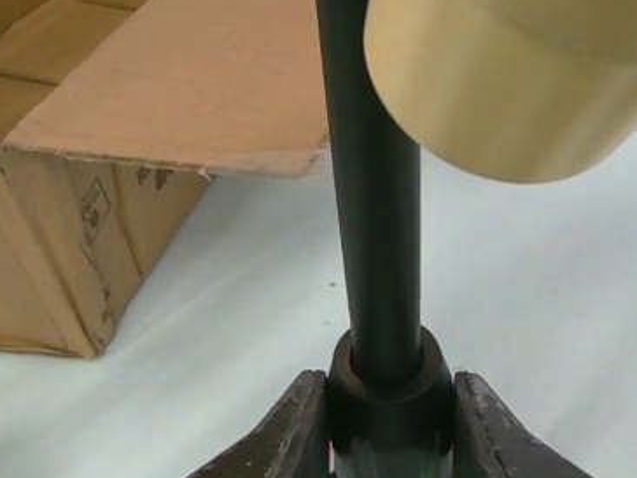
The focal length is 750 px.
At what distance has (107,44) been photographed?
280 mm

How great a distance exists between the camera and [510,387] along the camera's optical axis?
305mm

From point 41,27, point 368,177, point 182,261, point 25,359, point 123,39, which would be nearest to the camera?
point 368,177

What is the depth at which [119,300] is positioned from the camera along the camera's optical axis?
1.128 feet

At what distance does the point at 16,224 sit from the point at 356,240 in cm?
20.2

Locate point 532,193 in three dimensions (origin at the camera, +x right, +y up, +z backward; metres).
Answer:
(0.114, 0.024, -0.394)

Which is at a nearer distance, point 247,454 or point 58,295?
point 247,454

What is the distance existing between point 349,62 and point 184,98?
16.8 centimetres

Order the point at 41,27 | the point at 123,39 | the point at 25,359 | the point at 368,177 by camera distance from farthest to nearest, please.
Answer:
1. the point at 41,27
2. the point at 25,359
3. the point at 123,39
4. the point at 368,177

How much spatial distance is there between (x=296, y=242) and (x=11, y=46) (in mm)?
262

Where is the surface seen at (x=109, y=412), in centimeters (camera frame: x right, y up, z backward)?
(-8.5, -7.2, -31.4)

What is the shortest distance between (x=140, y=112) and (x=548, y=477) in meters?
0.185

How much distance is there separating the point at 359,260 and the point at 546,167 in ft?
0.143

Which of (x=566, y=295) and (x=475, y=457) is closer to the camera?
(x=475, y=457)

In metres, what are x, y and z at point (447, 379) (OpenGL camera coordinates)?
(0.022, -0.024, -0.125)

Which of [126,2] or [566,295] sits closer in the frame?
[566,295]

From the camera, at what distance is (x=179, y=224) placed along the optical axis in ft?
1.274

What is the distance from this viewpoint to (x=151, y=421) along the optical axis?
12.15 inches

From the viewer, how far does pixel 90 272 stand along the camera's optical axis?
0.311 m

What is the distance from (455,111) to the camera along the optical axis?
62mm

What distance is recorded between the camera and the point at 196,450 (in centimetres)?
29.6

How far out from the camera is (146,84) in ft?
0.831

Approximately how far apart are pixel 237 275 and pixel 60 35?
0.839ft
